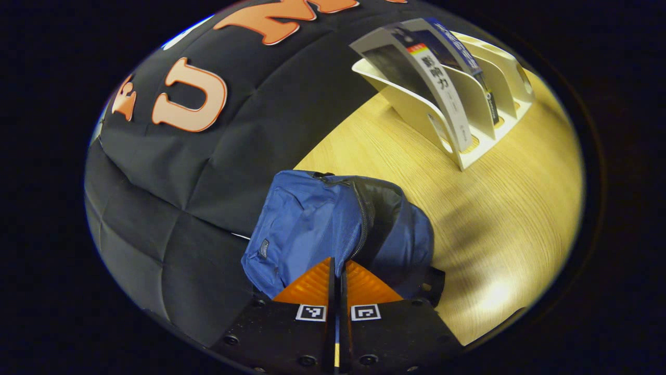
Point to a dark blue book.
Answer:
[468, 62]

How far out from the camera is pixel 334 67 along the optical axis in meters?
0.37

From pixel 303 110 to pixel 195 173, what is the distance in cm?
52.4

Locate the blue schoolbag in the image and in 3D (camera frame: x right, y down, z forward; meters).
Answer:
(312, 229), at (-0.033, 0.072, 0.280)

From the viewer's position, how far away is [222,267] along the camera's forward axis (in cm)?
50.2

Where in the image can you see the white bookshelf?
(468,99)

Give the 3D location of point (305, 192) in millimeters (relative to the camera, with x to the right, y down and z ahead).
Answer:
(-55, -1, 343)

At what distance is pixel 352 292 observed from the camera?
0.276ft

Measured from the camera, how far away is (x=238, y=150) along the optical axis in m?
0.54

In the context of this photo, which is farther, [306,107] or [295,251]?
[306,107]

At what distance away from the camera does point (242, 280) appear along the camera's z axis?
520 mm

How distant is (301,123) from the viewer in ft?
1.71

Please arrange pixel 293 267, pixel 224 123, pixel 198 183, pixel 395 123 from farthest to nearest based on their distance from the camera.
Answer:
pixel 198 183 → pixel 224 123 → pixel 395 123 → pixel 293 267

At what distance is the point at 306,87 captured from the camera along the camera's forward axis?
0.42 meters

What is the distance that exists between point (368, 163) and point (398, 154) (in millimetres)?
75

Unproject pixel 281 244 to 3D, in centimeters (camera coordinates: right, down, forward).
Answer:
(-10.0, 11.9, 31.2)

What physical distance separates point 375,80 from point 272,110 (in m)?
0.38

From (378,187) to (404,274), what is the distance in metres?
0.14

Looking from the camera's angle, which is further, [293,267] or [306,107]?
[306,107]

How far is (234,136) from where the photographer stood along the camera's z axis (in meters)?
0.49
